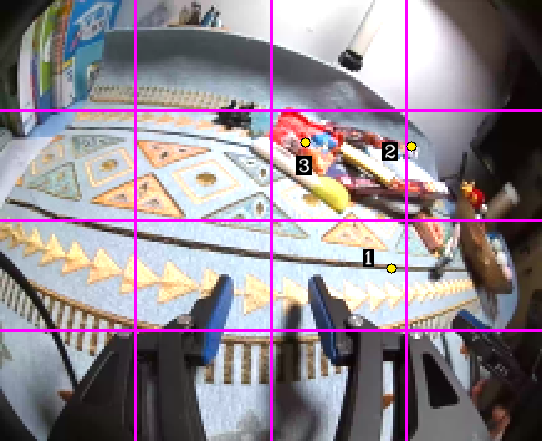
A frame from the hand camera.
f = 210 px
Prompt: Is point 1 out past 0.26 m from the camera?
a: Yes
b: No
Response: b

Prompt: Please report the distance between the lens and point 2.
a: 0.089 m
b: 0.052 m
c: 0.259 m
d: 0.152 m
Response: c

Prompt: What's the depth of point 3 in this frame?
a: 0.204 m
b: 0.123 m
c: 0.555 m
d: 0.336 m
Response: a

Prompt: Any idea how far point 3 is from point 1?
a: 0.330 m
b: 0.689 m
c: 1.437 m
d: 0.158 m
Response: d

